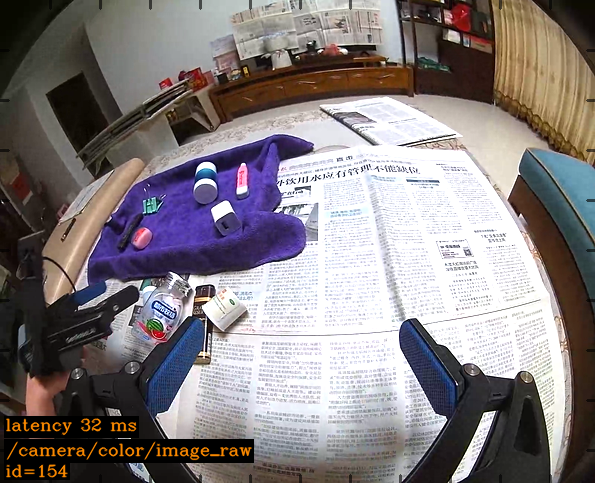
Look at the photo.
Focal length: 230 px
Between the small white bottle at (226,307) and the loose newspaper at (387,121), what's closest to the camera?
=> small white bottle
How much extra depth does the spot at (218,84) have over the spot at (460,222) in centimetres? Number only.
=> 138.2
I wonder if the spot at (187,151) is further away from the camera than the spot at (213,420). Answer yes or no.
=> Yes
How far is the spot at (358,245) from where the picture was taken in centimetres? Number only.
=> 22.2
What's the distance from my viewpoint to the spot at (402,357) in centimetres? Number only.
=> 15.1
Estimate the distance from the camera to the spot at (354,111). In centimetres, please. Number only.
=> 43.0
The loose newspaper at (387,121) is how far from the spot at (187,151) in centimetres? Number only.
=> 48.8
